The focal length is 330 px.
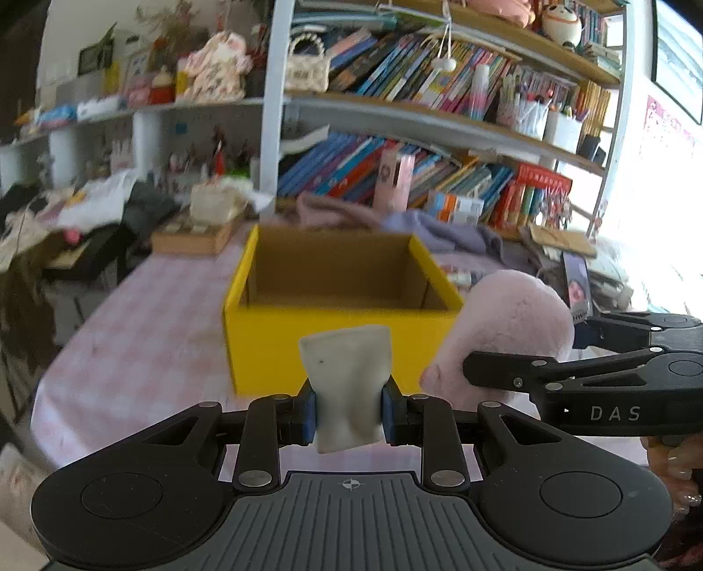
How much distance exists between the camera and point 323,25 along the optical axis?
54.9 cm

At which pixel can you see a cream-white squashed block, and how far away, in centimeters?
(346, 382), 12.0 centimeters

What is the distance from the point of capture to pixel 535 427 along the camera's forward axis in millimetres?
74

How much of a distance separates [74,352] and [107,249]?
0.335 metres

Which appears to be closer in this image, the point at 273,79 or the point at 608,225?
the point at 273,79

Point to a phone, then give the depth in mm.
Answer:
(576, 281), 608 mm

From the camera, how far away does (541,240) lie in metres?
0.680

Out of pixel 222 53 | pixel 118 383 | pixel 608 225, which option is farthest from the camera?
pixel 608 225

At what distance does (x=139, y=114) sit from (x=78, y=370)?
730 mm

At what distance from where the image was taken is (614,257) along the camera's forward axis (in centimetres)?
93.5

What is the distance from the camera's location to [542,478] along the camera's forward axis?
0.175 feet

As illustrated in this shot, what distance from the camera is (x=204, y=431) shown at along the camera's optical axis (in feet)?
0.244

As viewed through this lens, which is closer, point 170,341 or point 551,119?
point 170,341

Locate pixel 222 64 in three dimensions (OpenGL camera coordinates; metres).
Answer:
(-0.293, 0.537, -0.549)

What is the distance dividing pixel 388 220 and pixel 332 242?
0.256m

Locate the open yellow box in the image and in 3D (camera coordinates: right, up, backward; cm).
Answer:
(274, 351), at (-7.5, -4.7, -30.7)

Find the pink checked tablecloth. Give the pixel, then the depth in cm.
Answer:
(132, 343), 36.4 cm

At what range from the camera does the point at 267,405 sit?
9.2 cm

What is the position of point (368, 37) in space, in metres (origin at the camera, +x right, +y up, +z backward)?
(0.037, 0.634, -0.591)

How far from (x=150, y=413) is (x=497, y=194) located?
92.8 centimetres

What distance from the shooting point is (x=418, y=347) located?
1.051 feet
